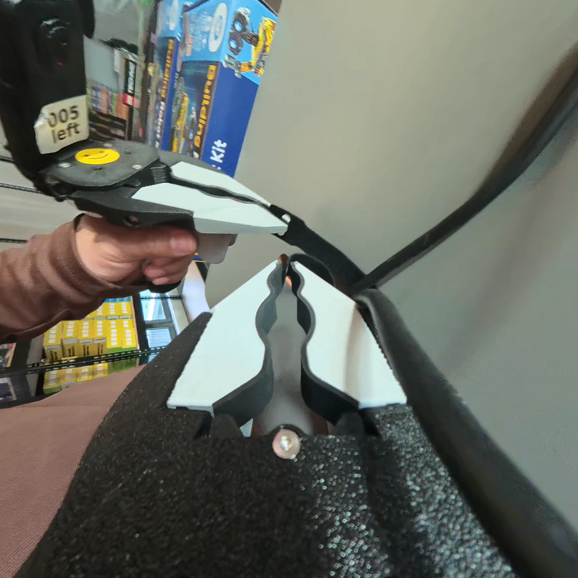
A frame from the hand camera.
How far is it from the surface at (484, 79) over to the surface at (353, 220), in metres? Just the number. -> 0.089
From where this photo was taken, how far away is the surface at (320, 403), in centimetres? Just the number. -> 7.2
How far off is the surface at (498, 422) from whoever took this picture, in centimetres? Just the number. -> 10.8
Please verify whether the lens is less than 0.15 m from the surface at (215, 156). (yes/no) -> no
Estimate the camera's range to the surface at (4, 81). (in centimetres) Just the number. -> 12.5
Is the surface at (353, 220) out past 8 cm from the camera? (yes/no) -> yes
